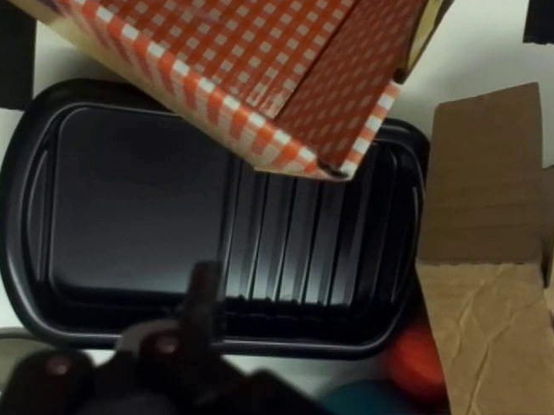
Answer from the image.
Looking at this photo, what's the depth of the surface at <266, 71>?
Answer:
about 13.1 inches
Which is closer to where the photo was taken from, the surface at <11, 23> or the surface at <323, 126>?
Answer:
the surface at <323, 126>
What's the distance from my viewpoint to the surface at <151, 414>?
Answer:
about 4.5 inches
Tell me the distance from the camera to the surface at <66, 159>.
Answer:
about 13.7 inches
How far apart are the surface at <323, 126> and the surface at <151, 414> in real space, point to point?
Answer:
about 6.6 inches
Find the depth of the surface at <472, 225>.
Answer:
about 12.0 inches
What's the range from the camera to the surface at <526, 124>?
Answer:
about 12.4 inches
